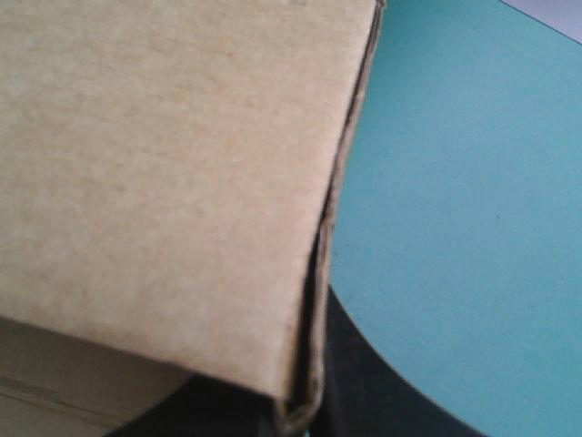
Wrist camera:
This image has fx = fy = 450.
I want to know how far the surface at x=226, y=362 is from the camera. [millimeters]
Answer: 72mm
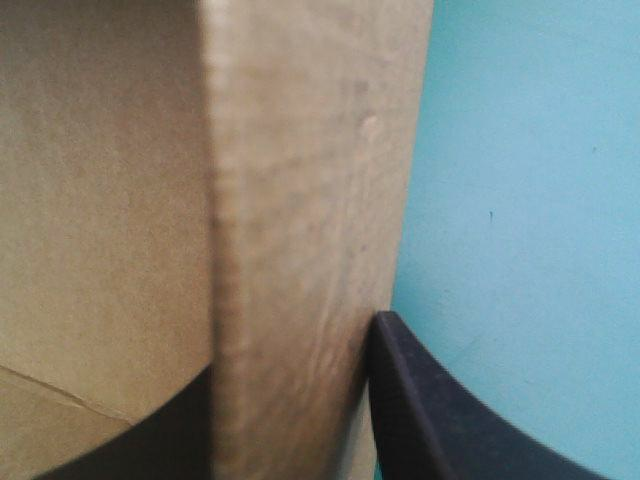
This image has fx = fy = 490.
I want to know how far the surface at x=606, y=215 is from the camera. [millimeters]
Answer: 341mm
